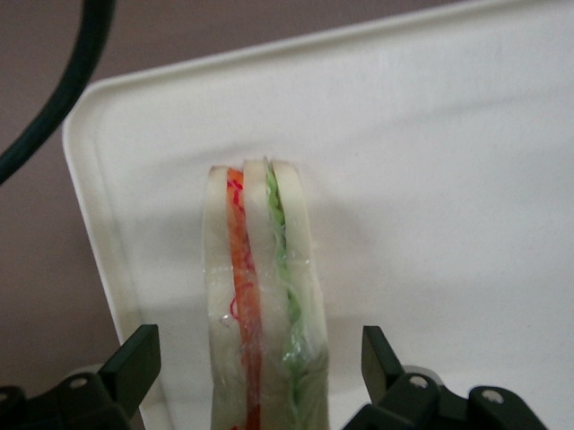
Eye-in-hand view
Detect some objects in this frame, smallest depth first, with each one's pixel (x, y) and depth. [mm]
- wrapped sandwich: [267, 331]; 142 mm
- white tray: [432, 151]; 185 mm

